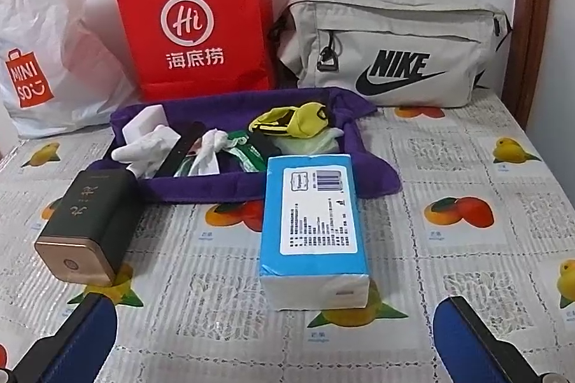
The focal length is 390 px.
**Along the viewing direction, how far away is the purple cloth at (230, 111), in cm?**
Around 60.5 cm.

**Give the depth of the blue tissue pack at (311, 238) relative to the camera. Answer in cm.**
Around 33.0 cm.

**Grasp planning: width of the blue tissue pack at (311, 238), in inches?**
Around 3.4 in.

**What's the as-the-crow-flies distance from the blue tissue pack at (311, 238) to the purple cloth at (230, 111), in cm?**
Around 33.5 cm.

